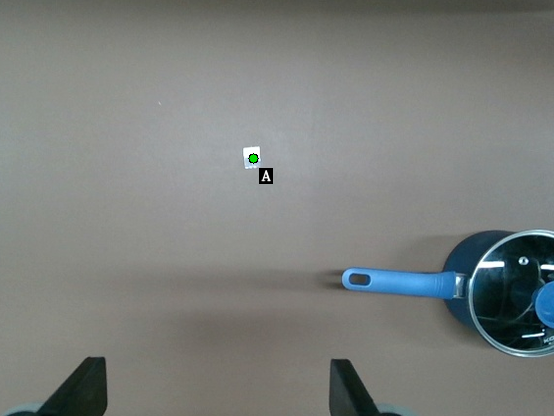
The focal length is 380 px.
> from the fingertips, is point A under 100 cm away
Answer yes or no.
Yes.
